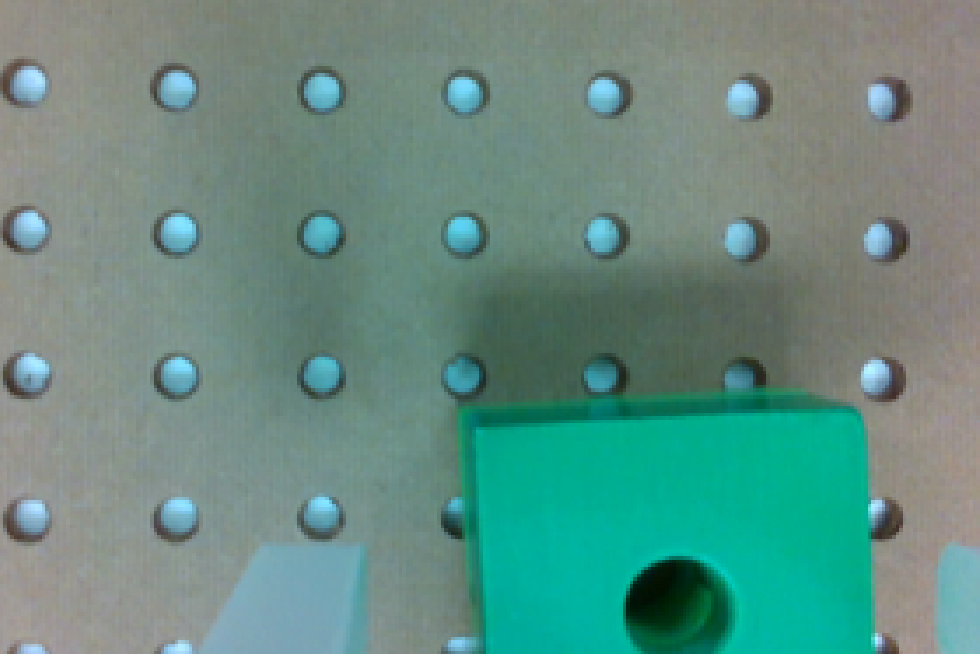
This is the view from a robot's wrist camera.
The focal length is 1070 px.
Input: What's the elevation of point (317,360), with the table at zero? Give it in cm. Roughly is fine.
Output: 0 centimeters
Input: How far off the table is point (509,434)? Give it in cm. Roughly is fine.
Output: 3 centimeters
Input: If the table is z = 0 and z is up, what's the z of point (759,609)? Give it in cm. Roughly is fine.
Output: 3 centimeters
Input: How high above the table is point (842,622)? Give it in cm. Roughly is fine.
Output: 3 centimeters
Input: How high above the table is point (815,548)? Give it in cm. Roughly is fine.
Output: 3 centimeters
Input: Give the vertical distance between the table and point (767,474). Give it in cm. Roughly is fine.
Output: 3 centimeters
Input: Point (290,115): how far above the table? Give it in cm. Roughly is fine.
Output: 0 centimeters
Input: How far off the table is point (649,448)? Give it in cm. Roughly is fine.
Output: 3 centimeters
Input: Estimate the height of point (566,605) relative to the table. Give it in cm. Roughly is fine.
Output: 3 centimeters
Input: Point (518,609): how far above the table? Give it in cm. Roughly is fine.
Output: 3 centimeters
